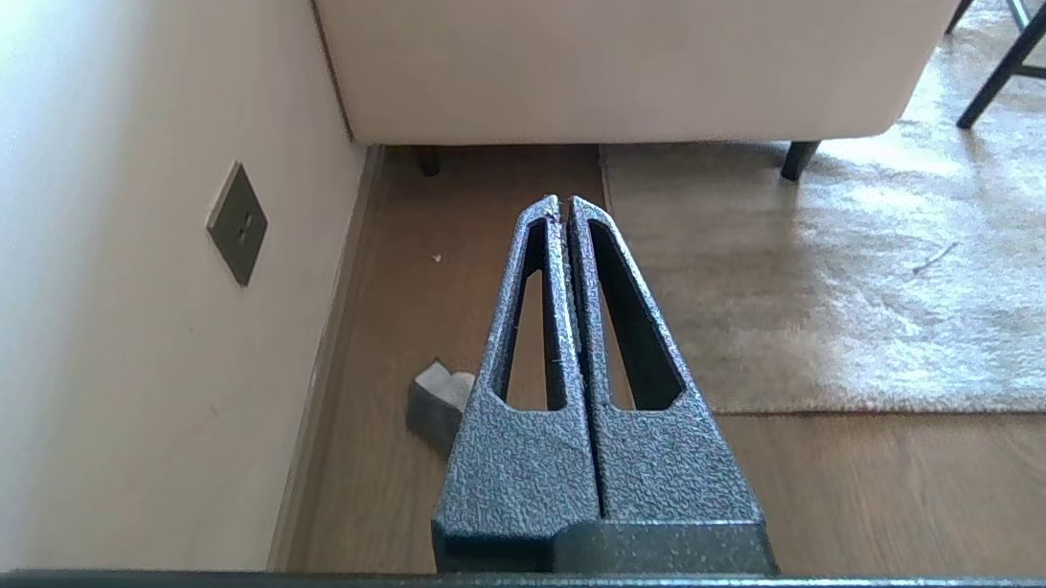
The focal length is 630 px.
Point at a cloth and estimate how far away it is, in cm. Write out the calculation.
Position in the image: (438, 397)
Opposite edges: (422, 439), (448, 369)
Size in pixels = √((448 - 422)² + (439 - 369)²) = 75 px
Real size ≈ 10.0 cm
Distance = focal length × real size / size in pixels = 630 × 10.0 / 75 = 84.0 cm
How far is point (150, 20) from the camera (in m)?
0.443
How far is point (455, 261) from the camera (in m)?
1.008
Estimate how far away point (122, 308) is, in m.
0.409
